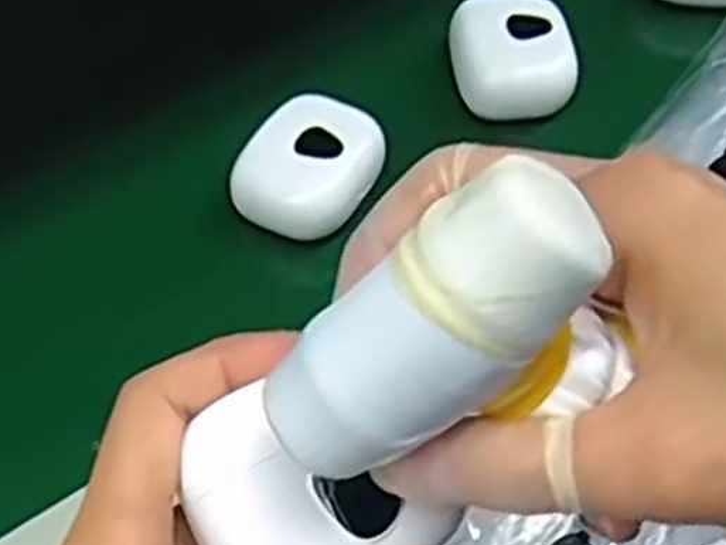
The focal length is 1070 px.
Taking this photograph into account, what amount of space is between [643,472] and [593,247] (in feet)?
0.133

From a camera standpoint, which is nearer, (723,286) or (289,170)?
(723,286)

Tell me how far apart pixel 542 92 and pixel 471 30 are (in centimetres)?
3.9

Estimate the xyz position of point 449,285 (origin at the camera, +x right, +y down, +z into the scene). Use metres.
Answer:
(0.012, 0.002, 0.159)

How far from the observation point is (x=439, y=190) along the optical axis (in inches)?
8.60

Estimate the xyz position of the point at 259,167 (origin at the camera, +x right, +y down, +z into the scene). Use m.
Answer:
(-0.039, -0.038, 0.396)

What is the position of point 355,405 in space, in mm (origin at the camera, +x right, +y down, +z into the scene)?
(-1, 22, 172)

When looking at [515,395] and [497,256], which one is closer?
[497,256]

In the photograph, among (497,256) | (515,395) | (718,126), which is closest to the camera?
(497,256)

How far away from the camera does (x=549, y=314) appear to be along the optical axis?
0.529 feet

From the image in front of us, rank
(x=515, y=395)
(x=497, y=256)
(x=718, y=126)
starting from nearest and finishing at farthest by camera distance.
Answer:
1. (x=497, y=256)
2. (x=515, y=395)
3. (x=718, y=126)

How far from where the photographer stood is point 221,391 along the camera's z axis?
0.216 metres

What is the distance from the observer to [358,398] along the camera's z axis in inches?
6.73

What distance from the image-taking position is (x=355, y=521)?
204 millimetres

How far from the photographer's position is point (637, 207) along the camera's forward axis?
0.180 m

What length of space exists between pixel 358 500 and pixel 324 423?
37 mm

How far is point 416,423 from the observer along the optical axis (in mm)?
172

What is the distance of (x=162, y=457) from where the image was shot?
204 mm

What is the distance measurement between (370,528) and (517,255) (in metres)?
0.075

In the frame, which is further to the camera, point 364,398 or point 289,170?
point 289,170

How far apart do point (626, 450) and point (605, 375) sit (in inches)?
0.60

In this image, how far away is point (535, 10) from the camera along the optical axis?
43.9cm
